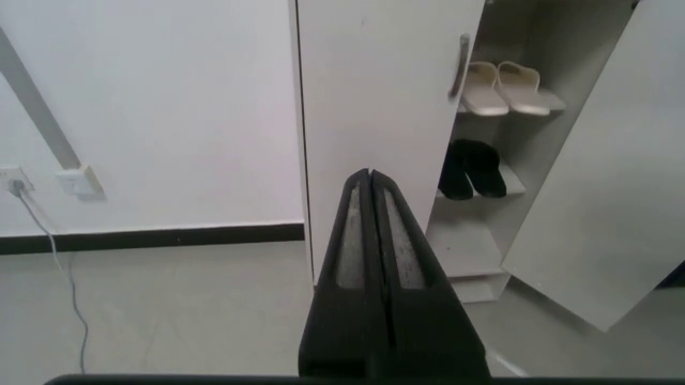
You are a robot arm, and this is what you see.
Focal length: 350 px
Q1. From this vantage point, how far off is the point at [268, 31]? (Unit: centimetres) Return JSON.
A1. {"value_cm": 77.6}

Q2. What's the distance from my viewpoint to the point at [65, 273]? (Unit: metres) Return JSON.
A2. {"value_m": 1.108}

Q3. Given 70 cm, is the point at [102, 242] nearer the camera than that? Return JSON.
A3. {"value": false}

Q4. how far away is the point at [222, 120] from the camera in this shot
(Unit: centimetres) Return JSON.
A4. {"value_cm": 90.9}

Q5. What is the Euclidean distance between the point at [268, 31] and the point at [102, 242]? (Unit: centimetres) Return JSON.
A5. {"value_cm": 89.4}

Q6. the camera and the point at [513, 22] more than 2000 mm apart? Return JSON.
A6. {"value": false}

